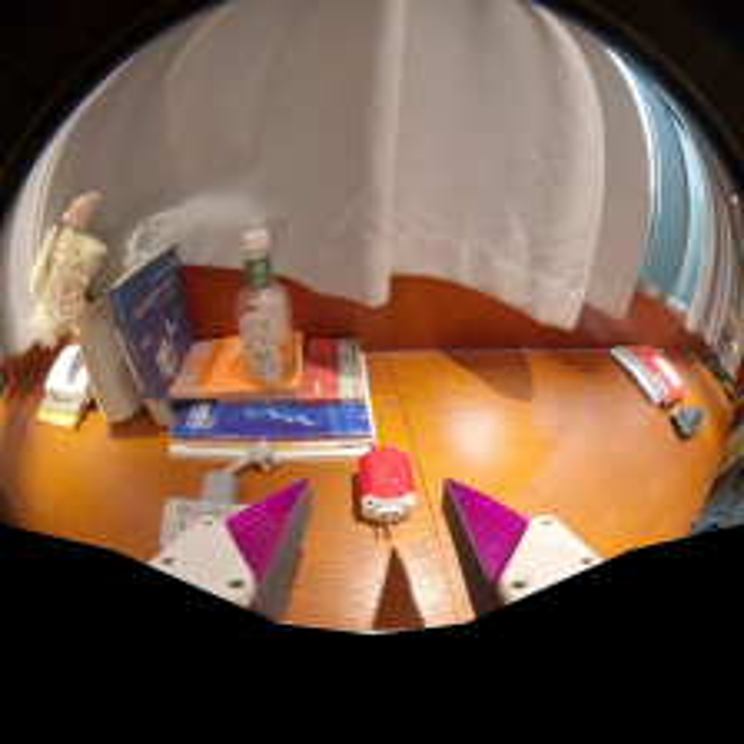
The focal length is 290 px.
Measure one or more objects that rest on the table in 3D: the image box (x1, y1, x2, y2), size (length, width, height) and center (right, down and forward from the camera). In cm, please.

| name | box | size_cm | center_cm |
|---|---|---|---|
| red plug adapter | [359, 448, 415, 535] | [7.6, 5.5, 5.7] | [1.3, 13.2, 29.6] |

